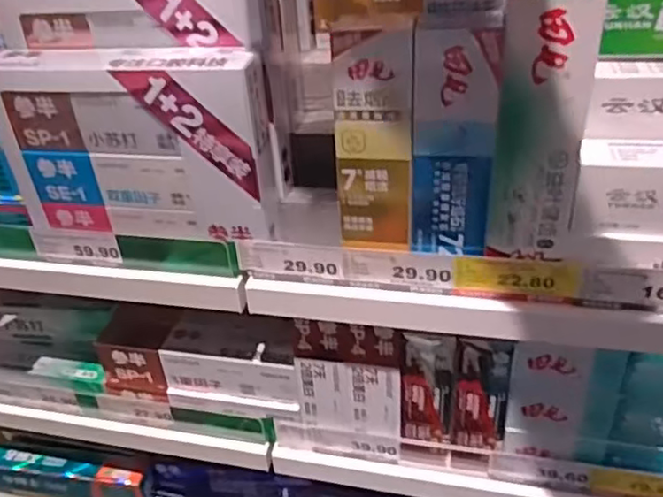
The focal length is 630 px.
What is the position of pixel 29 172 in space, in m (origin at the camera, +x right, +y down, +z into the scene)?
(-0.265, -0.066, 0.536)

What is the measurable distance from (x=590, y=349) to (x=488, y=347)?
8.2 cm

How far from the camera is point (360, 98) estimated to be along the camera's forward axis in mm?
446

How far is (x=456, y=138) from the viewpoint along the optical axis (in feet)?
1.48

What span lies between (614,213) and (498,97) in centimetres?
12.6

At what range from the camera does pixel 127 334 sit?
702mm

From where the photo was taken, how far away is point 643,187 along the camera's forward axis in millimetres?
455

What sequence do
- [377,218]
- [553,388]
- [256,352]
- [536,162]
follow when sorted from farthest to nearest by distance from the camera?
[256,352]
[553,388]
[377,218]
[536,162]

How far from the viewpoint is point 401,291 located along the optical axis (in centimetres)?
53.0

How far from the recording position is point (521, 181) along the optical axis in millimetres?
458

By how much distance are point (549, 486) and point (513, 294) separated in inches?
9.23

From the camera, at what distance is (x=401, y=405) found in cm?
61.7

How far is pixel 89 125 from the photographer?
49.8 cm

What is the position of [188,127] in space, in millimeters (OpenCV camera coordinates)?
(-110, -92, 476)

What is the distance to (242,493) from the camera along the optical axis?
0.82 meters

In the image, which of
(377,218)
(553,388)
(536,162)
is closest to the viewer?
(536,162)

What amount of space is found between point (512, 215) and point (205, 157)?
23.6 cm

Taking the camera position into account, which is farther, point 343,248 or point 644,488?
point 644,488

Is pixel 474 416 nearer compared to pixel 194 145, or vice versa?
pixel 194 145

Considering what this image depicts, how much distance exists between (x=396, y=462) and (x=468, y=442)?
0.265ft

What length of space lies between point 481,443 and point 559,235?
0.25 meters

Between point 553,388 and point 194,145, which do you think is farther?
point 553,388

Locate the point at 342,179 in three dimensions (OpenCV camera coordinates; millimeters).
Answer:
(7, -53, 486)
